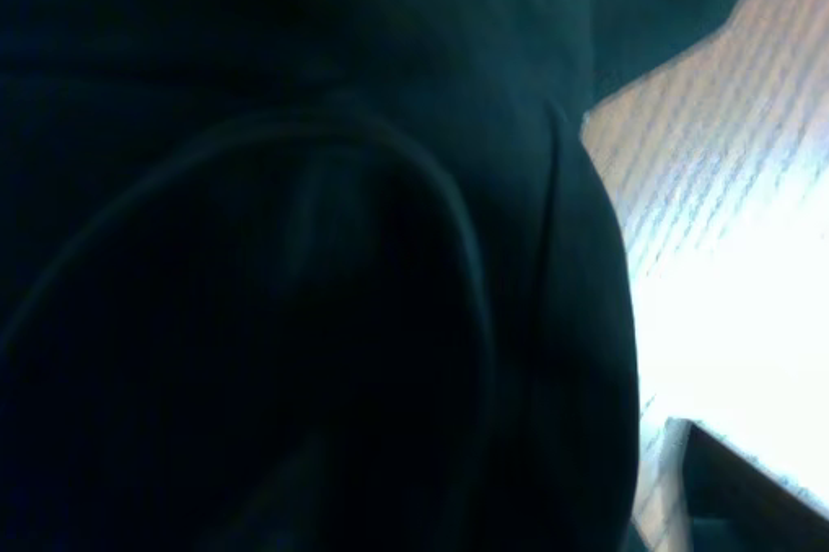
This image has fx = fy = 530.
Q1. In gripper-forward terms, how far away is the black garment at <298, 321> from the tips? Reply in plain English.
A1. 21 mm along the approach axis.

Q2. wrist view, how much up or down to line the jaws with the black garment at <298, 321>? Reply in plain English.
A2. Around 13 mm up, I think.

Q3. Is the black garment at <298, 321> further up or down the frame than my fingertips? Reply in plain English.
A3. In the frame, the black garment at <298, 321> appears further up.

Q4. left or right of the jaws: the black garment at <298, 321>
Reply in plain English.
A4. Pretty sure it's left.

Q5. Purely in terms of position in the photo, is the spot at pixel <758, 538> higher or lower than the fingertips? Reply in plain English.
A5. The spot at pixel <758, 538> is lower in the photo.

